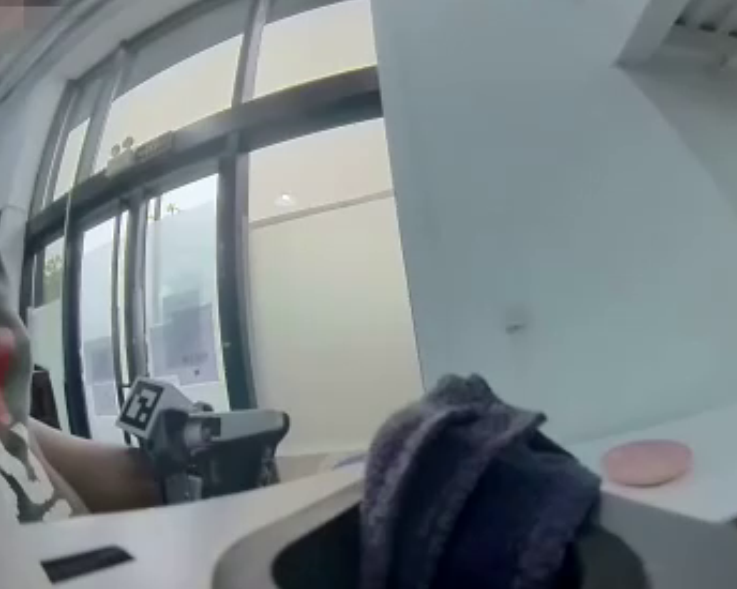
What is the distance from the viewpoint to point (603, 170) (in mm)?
1033

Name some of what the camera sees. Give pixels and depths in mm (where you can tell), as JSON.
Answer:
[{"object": "plate", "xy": [645, 459], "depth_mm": 587}, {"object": "cloth", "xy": [463, 547]}]

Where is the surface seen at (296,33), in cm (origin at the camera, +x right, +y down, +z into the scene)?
(-56.8, -176.6, 190.4)

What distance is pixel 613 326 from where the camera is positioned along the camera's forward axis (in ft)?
3.126

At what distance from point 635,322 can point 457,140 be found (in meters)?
1.016

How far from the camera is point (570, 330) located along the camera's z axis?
100.1 cm

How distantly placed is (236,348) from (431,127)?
4.518 feet

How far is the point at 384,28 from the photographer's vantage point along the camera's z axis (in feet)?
4.530

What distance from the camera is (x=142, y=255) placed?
6.220 feet

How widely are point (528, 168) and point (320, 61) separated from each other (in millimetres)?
1486

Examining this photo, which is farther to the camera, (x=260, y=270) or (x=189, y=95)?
(x=189, y=95)

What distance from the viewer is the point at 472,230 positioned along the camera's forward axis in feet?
3.785

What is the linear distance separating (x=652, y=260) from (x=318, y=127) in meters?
1.815

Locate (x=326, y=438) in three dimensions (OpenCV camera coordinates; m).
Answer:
(-0.216, 0.681, 1.491)

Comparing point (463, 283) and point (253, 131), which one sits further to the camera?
point (253, 131)

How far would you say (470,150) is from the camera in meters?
1.200

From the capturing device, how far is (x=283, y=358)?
5.288 ft

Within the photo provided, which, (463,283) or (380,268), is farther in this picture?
(380,268)
